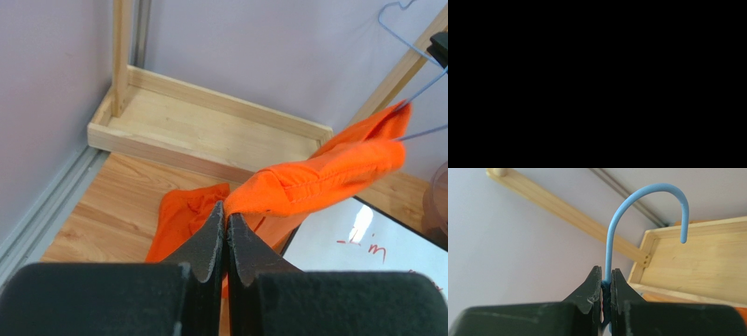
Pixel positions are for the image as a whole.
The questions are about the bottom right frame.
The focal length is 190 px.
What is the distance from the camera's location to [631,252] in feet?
2.225

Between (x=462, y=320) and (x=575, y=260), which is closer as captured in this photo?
(x=462, y=320)

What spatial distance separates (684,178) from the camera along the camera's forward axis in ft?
1.578

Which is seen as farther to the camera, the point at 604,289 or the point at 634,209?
the point at 634,209

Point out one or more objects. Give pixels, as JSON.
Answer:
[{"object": "blue hanger", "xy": [653, 189]}]

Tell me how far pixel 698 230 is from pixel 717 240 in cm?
6.2

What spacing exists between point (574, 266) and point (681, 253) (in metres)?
0.360

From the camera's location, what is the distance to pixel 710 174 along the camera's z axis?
1.394 ft

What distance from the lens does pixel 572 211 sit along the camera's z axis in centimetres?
56.4

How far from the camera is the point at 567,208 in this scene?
557 mm

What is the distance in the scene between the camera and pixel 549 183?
572 mm

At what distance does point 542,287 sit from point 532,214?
0.222 meters

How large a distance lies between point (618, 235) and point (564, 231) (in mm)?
206

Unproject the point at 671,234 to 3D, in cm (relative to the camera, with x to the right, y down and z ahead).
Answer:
(26.8, -6.3, 66.9)

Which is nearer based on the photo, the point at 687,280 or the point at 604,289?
the point at 604,289

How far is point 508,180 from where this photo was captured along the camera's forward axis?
1.560 ft

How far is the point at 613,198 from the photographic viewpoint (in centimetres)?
67.8

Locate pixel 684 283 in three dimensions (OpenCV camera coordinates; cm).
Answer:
(26.3, 9.5, 55.4)
